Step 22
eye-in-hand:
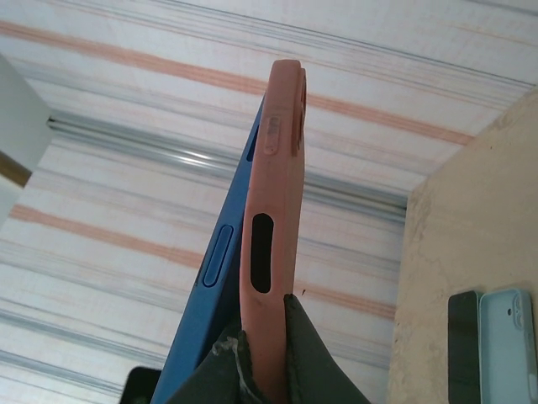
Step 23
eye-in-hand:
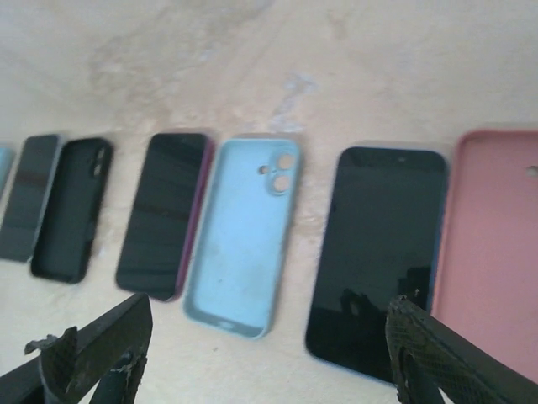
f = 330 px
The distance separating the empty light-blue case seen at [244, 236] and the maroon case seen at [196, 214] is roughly 49 mm.
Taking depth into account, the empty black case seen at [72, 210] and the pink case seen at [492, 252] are 368 mm apart.
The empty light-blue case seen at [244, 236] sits 260 mm from the camera.
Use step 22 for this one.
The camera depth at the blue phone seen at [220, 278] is 89 mm.
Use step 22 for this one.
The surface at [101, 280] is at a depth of 761 mm.
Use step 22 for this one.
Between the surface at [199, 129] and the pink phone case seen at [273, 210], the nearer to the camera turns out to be the pink phone case seen at [273, 210].
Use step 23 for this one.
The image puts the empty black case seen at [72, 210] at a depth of 342 mm.
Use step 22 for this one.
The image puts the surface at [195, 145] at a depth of 844 mm.
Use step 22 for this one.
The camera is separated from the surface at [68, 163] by 860 mm.
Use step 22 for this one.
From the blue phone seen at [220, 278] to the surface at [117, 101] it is 779 mm.
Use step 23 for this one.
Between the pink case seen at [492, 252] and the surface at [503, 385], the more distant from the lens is the pink case seen at [492, 252].
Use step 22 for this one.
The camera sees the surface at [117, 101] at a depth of 751 mm.
